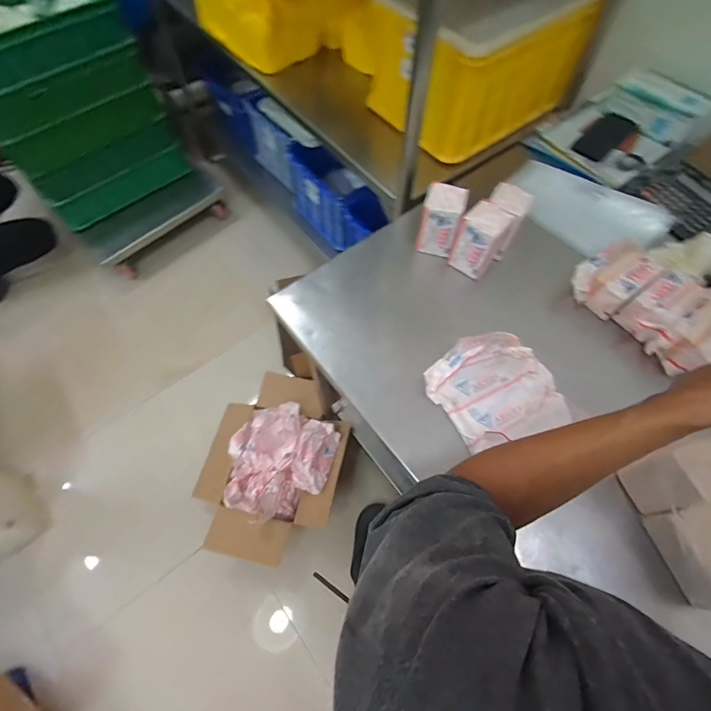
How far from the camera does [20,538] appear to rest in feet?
4.146

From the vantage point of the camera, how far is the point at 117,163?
1.855m

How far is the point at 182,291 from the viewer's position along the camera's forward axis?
2085 millimetres

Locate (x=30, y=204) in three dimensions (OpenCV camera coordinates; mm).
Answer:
(-1499, -697, 1797)

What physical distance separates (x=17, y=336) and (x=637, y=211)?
2.304 meters

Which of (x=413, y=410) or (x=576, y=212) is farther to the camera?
(x=576, y=212)

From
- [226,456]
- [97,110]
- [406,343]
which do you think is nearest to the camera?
[406,343]

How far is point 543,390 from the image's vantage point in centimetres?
63.6

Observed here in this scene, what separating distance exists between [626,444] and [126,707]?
1551 mm

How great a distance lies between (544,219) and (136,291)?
1921 millimetres

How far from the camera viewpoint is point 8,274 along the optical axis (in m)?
1.836

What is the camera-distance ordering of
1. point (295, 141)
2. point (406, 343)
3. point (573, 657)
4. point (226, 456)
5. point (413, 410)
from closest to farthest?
point (573, 657), point (413, 410), point (406, 343), point (226, 456), point (295, 141)

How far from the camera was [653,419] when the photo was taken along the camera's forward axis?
1.057ft

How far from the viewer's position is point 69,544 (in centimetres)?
138.6

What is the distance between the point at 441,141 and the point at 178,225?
146.6cm

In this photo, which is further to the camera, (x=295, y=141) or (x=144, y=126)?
(x=144, y=126)

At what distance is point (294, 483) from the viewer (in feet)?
4.086

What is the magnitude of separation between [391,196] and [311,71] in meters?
0.590

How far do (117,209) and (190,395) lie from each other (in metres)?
1.005

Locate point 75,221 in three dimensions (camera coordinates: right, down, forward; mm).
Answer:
(-1365, -653, 1901)

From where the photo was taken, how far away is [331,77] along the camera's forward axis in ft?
3.971

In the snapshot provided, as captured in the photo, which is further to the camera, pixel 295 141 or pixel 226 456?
pixel 295 141

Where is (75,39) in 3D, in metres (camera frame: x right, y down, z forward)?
(-1.119, -1.265, 1.559)
